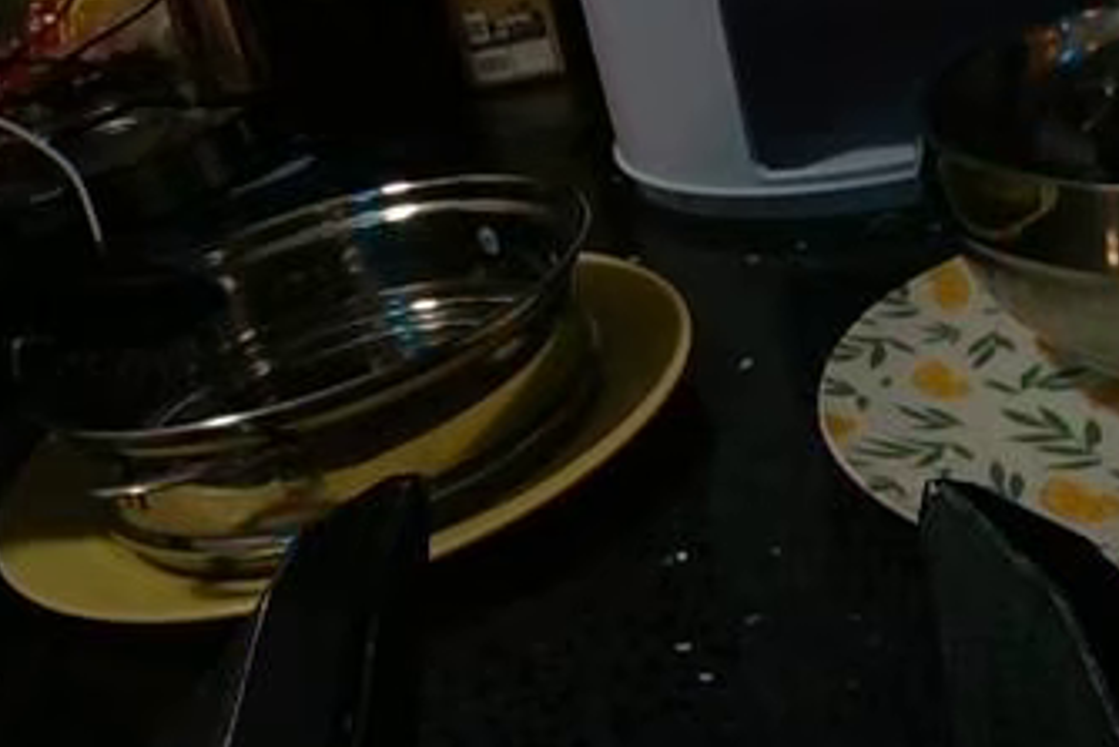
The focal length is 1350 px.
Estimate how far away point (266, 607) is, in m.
0.09
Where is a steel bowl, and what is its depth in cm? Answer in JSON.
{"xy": [353, 323], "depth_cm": 43.5}
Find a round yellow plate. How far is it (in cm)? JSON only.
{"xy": [55, 551], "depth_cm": 38.1}
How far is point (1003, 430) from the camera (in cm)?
32.5
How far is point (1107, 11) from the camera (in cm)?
36.9
